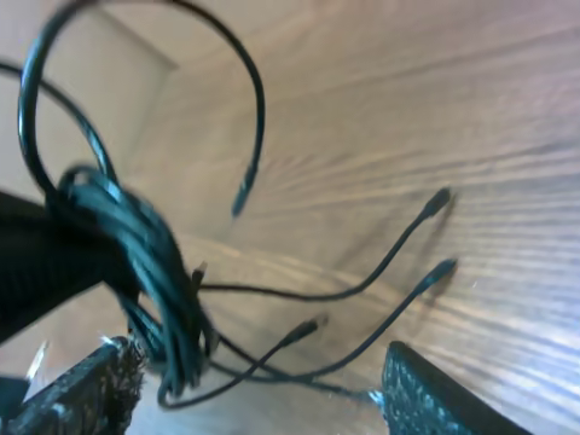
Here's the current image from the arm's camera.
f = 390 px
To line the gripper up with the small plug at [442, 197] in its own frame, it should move 134 millimetres right and 41 millimetres down.
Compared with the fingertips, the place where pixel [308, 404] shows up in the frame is lower.
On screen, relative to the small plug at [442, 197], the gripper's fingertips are lower.
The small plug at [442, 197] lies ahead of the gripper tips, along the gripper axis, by 209 millimetres.
